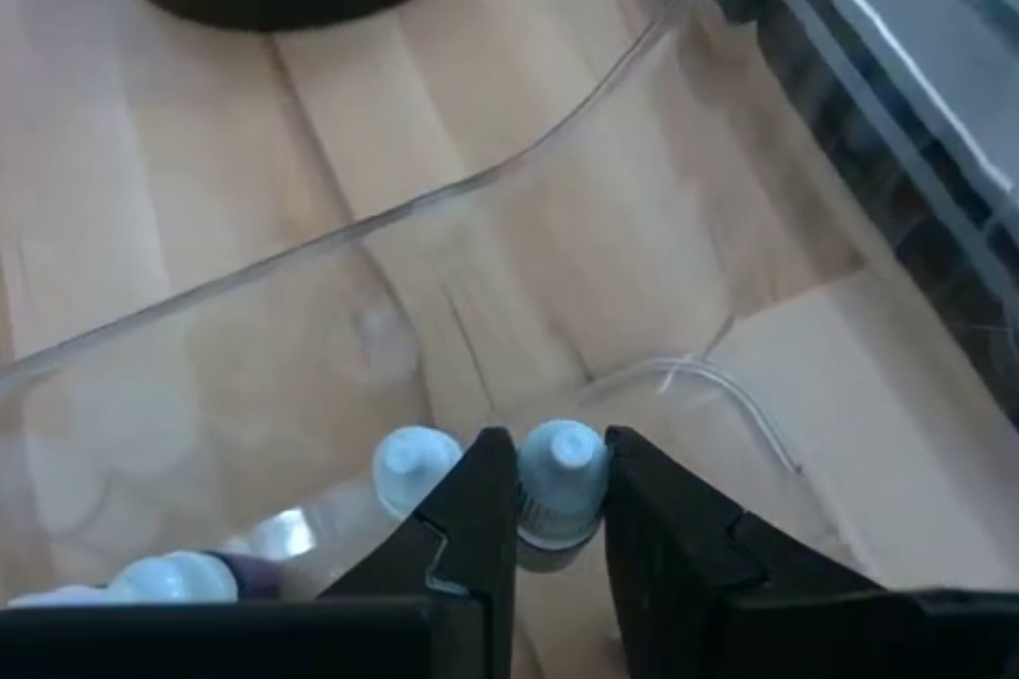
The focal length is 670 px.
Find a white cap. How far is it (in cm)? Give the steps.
Position in the image: (562, 454)
Edges: (563, 421), (563, 548)
Apparent span = 548 − 421 = 127 px
Physical span ≈ 1.9 cm
Distance = focal length × physical span / apparent span = 670 × 1.9 / 127 = 10.0 cm
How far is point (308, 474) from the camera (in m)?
0.16
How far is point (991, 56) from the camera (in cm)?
18.9
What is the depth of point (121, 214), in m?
0.19
